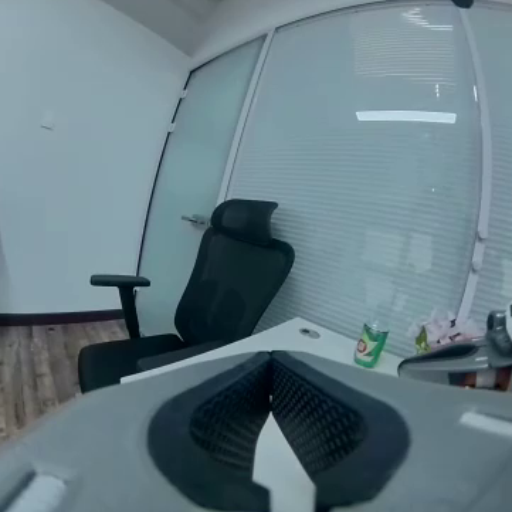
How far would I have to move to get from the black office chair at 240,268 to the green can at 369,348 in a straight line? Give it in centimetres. 53.3
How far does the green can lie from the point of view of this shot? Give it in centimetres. 47.2
